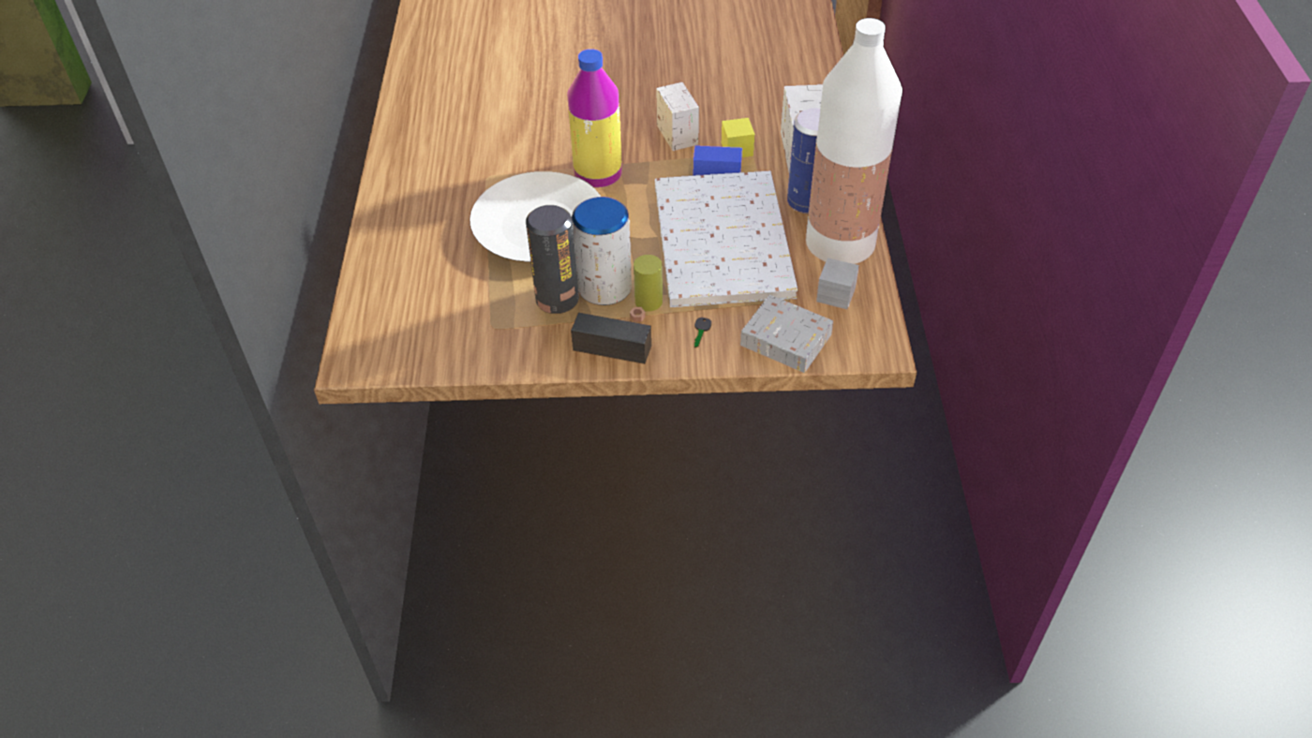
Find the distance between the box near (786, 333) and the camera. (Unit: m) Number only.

1.35

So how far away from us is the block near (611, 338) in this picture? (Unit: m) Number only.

1.34

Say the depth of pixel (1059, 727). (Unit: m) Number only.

1.87

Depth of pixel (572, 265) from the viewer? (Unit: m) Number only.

1.36

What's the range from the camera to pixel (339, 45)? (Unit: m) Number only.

1.72

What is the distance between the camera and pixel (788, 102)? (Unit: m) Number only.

1.56

